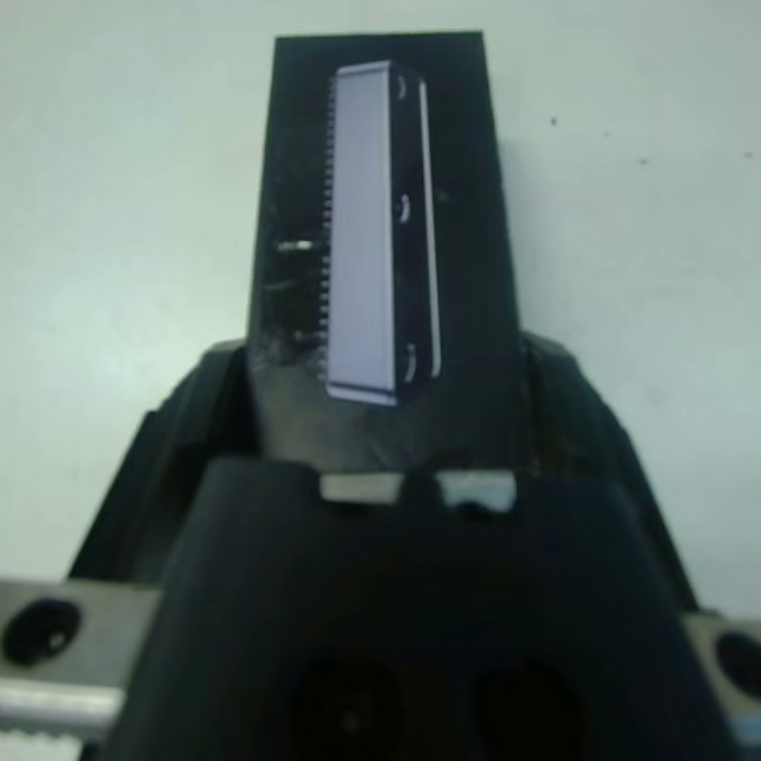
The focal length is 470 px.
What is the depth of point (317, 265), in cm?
9.9
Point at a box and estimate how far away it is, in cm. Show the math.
Pixel: (387, 363)
Endpoints: (255, 257), (509, 250)
Span in pixels = √((509 − 255)² + (257 − 250)²) = 254 px
True span ≈ 5.4 cm
Depth = focal length × true span ÷ span in pixels = 470 × 5.4 ÷ 254 = 10.0 cm
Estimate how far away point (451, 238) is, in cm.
9.9
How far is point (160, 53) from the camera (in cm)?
15.9
